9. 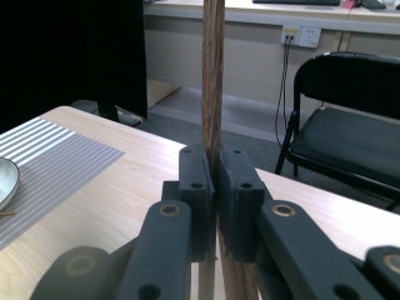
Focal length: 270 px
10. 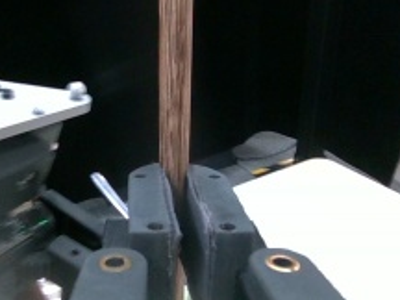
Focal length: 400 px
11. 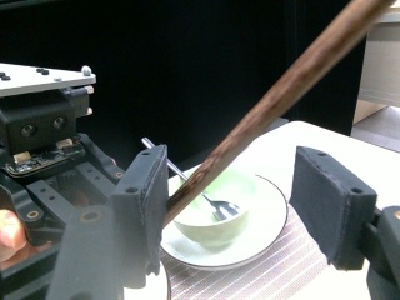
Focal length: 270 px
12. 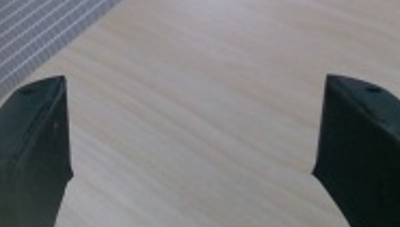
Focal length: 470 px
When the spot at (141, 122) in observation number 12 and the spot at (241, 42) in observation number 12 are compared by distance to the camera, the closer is the spot at (141, 122) in observation number 12.
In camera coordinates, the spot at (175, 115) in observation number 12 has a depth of 309 millimeters.
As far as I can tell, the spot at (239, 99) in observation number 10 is 1759 millimeters from the camera.
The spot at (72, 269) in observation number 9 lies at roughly 52 millimeters from the camera.
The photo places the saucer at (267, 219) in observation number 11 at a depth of 360 millimeters.
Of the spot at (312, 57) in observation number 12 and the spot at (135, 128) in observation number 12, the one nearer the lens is the spot at (135, 128) in observation number 12.
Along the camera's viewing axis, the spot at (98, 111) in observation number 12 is 309 millimeters out.
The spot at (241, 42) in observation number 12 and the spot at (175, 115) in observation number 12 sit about 85 millimeters from each other.
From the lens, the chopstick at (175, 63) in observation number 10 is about 93 millimeters away.
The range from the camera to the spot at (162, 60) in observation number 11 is 1323 millimeters.
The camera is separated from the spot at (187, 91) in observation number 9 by 2282 millimeters.
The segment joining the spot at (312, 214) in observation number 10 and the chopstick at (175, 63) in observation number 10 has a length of 457 millimeters.
